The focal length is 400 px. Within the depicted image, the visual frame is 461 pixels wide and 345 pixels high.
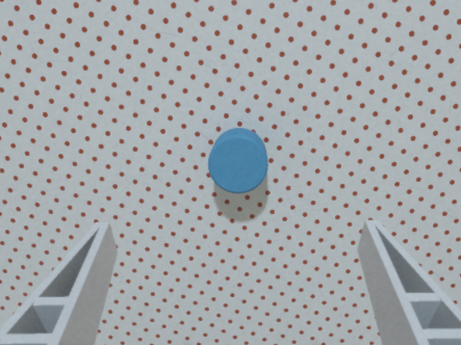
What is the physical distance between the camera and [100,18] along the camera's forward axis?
0.202m

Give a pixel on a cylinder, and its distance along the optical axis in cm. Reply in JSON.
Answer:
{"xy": [238, 161], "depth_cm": 19.2}

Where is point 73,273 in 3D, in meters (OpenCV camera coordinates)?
(-0.037, 0.024, 0.095)

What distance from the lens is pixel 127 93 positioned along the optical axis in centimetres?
21.1

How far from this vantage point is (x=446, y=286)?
23.1 centimetres

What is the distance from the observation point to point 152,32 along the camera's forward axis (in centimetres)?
20.2

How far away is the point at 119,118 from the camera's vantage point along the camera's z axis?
8.43 inches

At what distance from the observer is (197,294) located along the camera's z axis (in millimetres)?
240

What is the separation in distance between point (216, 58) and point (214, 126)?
3.4 centimetres

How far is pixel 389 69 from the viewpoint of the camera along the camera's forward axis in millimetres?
201

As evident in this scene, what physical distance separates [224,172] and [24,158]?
0.112m

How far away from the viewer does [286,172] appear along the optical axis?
217mm

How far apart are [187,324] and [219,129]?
122mm

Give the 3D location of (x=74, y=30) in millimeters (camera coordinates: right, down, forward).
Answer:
(-77, -70, 204)
